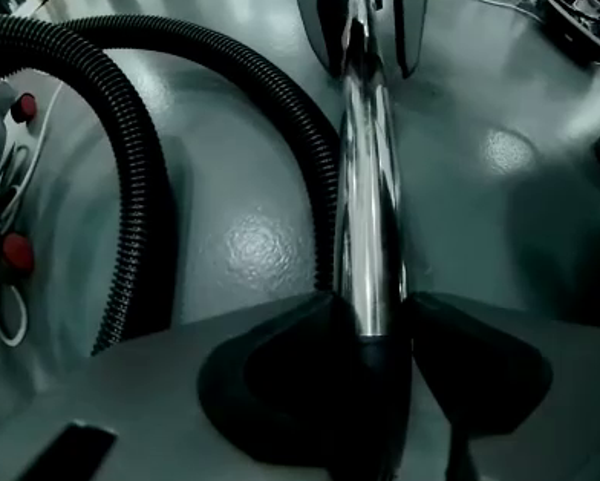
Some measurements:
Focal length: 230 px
Q1. How much farther from the camera is the point at [533, 13] than the point at [290, 207] (millimetres)? Number only.
A1. 51

Q2. The point at [198, 199] nearer to the lens than the point at [259, 29]?
A2. yes

Q3. How far is the point at [426, 189] located from the point at [533, 13] (millimetres)? Number only.
A3. 826

